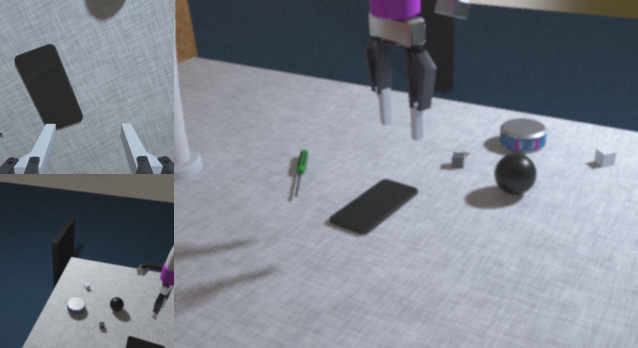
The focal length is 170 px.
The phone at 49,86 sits 11.5in from the camera.
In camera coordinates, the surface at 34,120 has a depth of 12.7in.
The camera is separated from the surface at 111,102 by 12.4in.
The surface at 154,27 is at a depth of 10.8in.
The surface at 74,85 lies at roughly 11.9in from the camera.
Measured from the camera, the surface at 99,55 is 11.3in away.
